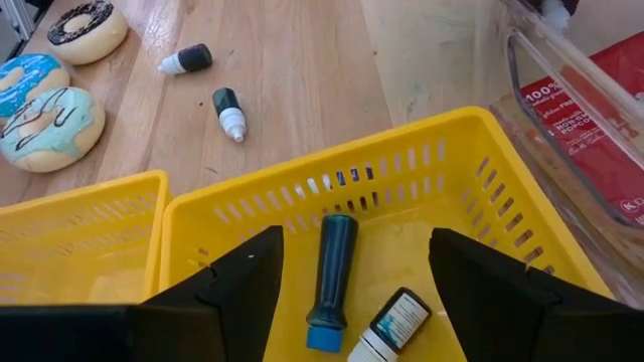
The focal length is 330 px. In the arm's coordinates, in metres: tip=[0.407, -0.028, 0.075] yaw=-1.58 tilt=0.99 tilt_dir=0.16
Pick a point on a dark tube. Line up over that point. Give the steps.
Dark tube: pixel (329, 279)
Spot straight below the gripper: (378, 295)
Offset right in the image ≈ -0.022 m
Offset up in the image ≈ 0.006 m
Image right, in the arm's axes = (cos(yaw), sin(yaw)) = (cos(-1.58), sin(-1.58)) = (-0.009, -1.000)
Image up, in the arm's axes = (-sin(yaw), cos(yaw)) = (1.000, -0.009)
Move = offset right * image right + offset up * image up = -0.022 * (-0.009, -1.000) + 0.006 * (1.000, -0.009) = (0.006, 0.022) m
Target = tip + move = (0.407, -0.028) + (0.006, 0.022) = (0.413, -0.006) m
Length of the move = sqrt(0.006^2 + 0.022^2) = 0.023 m
Already lined up (within 0.02 m)? 0.023 >= 0.02, so no
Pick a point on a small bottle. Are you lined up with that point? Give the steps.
Small bottle: pixel (390, 324)
Spot straight below the gripper: (378, 295)
Offset right in the image ≈ 0.005 m
Offset up in the image ≈ -0.016 m
Image right, in the arm's axes = (cos(yaw), sin(yaw)) = (cos(-1.58), sin(-1.58)) = (-0.009, -1.000)
Image up, in the arm's axes = (-sin(yaw), cos(yaw)) = (1.000, -0.009)
Move = offset right * image right + offset up * image up = 0.005 * (-0.009, -1.000) + (-0.016) * (1.000, -0.009) = (-0.016, -0.005) m
Target = tip + move = (0.407, -0.028) + (-0.016, -0.005) = (0.391, -0.033) m
Length of the move = sqrt((-0.016)^2 + (-0.005)^2) = 0.017 m
Lined up (within 0.02 m)? 0.017 < 0.02, so yes
